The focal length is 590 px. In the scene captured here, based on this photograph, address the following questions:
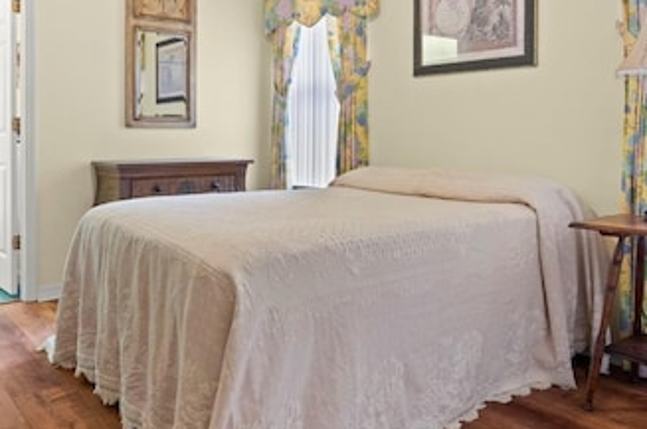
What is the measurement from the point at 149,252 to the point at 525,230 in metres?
1.43

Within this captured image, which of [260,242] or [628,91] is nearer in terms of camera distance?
[260,242]

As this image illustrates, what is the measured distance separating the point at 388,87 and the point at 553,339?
1780mm

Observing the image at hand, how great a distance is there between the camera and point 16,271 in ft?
12.0

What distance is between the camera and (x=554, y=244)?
2.47 m

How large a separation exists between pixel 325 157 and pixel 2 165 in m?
2.14

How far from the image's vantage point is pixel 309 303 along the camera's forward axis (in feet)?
5.60

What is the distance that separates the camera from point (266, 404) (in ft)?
5.27

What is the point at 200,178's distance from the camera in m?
3.78

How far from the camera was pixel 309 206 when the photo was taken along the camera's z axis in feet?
8.21

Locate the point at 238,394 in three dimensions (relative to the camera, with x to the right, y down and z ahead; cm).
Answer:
(-21, 44, 155)

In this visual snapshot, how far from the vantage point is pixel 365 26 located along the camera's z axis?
371 centimetres

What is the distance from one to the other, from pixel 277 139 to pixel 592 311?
2486mm

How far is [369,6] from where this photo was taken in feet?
11.8

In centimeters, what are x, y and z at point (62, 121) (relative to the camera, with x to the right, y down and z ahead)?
(-162, -58, 358)

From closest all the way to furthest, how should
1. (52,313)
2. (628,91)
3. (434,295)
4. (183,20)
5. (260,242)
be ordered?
(260,242)
(434,295)
(628,91)
(52,313)
(183,20)

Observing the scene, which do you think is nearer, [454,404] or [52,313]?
[454,404]

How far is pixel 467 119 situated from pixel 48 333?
2.43 meters

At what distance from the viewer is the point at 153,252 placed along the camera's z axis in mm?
1897

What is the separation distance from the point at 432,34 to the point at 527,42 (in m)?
0.61

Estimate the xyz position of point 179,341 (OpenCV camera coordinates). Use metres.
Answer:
(-0.41, 0.35, 1.72)

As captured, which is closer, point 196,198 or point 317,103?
point 196,198

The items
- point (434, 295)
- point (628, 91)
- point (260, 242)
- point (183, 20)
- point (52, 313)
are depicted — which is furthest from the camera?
point (183, 20)
